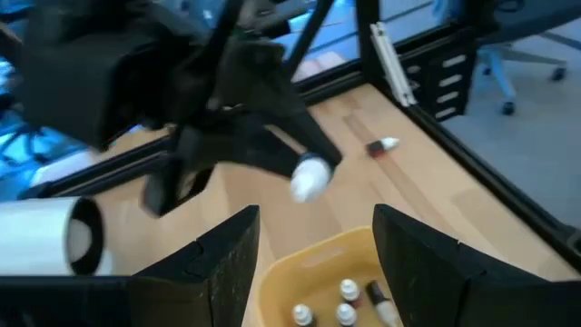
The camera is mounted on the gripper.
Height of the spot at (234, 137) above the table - 24.0 centimeters
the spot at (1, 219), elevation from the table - 15.2 centimeters
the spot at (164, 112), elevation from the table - 26.3 centimeters
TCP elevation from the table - 25.0 centimeters
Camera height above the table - 34.3 centimeters
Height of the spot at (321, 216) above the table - 0.0 centimeters
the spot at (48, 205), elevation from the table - 13.7 centimeters
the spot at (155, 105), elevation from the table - 26.7 centimeters
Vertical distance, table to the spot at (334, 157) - 22.6 centimeters
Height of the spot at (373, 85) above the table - 0.0 centimeters
